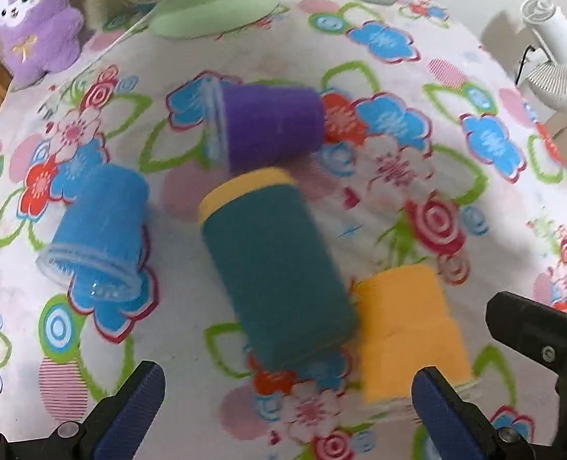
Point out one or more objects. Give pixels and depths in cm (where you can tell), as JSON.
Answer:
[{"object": "purple cup", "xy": [268, 124], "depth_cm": 19.7}, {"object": "purple plush toy", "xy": [33, 18]}, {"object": "blue cup", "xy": [99, 232], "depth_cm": 16.6}]

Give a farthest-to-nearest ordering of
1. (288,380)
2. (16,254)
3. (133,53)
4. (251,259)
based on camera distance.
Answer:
1. (133,53)
2. (16,254)
3. (288,380)
4. (251,259)

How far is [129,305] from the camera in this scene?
0.209 meters

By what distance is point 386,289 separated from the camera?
0.585 ft

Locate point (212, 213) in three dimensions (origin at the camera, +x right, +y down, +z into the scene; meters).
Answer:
(-0.040, -0.010, 0.177)

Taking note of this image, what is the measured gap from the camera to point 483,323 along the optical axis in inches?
7.90

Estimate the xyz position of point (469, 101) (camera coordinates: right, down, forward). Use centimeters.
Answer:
(20.3, -15.2, 28.4)

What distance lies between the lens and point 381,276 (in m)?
0.183

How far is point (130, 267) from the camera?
0.177m

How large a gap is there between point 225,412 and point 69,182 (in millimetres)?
252

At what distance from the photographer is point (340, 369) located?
0.192 meters

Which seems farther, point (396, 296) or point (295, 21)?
point (295, 21)

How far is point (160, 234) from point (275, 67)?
0.662ft

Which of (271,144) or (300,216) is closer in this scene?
(300,216)

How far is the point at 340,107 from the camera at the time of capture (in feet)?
0.891

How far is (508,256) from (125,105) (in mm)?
394

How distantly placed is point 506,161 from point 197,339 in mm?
328

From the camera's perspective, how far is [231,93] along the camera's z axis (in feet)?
0.626
